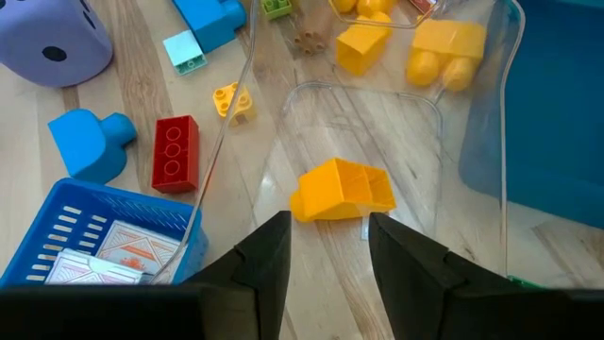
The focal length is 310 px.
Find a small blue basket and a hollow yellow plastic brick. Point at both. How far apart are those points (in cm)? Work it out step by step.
Small blue basket: at (82, 207), depth ≈ 23.1 cm
Hollow yellow plastic brick: at (344, 192), depth ≈ 19.9 cm
Gap across the image ≈ 19.5 cm
Depth gap = 23.1 − 19.9 = 3.2 cm
Straight-line distance = √(gap across the image² + depth gap²) = √(19.5² + 3.2²) = 19.8 cm
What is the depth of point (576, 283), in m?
0.222
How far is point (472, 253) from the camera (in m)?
0.235
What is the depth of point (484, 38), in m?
0.271
